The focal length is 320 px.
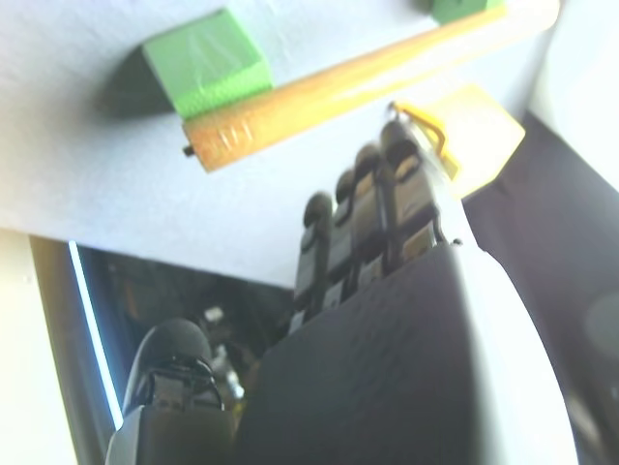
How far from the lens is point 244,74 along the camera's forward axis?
0.568ft

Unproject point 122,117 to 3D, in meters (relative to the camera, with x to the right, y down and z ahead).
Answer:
(-0.154, -0.096, 0.234)

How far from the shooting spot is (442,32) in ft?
0.69

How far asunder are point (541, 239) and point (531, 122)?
231 mm

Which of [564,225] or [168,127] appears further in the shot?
[564,225]

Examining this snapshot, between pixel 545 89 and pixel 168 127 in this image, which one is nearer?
pixel 168 127

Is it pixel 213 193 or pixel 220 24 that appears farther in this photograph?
pixel 213 193

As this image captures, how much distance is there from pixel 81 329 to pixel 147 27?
537 mm

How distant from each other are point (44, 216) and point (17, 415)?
292 millimetres

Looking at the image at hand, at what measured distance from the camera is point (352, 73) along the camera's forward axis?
19.1 centimetres

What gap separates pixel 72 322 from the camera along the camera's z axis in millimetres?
528

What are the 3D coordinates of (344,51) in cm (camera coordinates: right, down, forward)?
(1.2, -17.0, 27.6)

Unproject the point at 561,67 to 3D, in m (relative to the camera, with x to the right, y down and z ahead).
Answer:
(0.342, -0.268, 0.467)

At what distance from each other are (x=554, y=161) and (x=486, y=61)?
0.937 feet

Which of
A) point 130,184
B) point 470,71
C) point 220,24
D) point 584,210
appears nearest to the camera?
point 220,24

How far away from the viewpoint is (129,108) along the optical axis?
9.08 inches

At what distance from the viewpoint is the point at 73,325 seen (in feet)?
1.73

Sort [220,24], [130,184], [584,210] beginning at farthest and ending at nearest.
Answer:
1. [584,210]
2. [130,184]
3. [220,24]

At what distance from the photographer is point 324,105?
18.9cm

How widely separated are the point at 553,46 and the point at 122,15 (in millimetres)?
543

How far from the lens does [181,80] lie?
0.569 ft

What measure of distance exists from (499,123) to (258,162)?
30.3 centimetres

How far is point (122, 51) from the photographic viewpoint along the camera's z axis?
0.20 m
